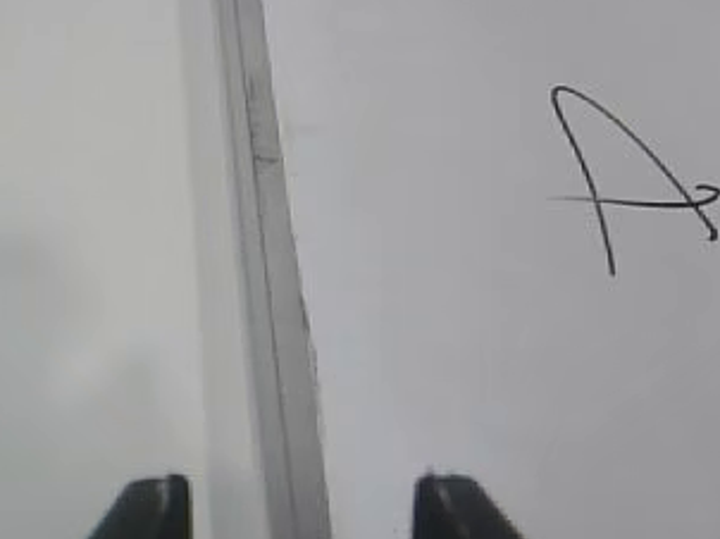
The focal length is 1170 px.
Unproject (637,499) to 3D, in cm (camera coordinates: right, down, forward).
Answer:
(8.4, 7.0, 36.6)

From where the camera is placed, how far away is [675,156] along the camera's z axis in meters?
0.455

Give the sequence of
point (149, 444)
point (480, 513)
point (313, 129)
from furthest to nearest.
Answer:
point (313, 129)
point (149, 444)
point (480, 513)

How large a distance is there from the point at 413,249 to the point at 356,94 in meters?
0.079

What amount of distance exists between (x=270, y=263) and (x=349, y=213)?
0.121 feet

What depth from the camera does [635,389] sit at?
0.389 m

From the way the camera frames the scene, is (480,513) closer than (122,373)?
Yes

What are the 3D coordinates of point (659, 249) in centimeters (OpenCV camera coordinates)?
(10.6, -0.7, 42.7)

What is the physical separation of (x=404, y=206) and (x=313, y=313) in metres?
0.059

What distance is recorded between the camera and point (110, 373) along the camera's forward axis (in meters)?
0.377

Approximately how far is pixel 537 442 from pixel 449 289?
0.206 ft

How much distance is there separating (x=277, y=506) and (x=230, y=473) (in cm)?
1.8

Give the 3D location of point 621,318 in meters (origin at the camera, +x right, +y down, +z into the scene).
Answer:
(0.088, 0.017, 0.407)

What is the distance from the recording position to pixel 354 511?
354mm

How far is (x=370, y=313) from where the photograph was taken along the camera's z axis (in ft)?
1.310

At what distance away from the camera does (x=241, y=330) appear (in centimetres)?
39.1

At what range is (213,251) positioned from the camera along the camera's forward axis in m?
0.411

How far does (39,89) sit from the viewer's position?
45.1 centimetres

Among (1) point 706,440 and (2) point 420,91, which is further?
(2) point 420,91

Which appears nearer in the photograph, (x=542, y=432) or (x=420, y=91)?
(x=542, y=432)

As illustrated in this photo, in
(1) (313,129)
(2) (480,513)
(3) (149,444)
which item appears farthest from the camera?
(1) (313,129)

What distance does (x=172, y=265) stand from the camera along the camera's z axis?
1.328ft

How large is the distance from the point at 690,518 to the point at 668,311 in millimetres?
77
